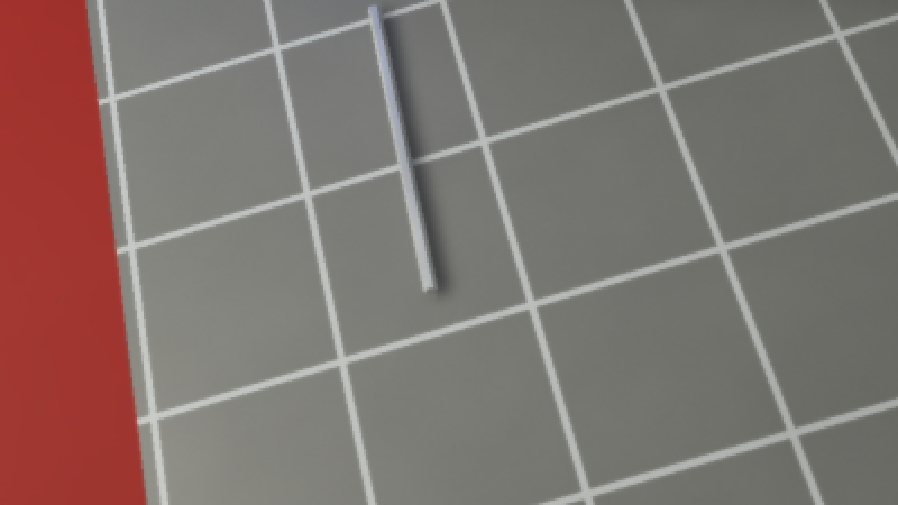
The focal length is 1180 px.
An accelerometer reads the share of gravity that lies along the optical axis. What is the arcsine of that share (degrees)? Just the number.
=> 63
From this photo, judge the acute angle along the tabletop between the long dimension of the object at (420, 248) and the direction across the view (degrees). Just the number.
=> 79
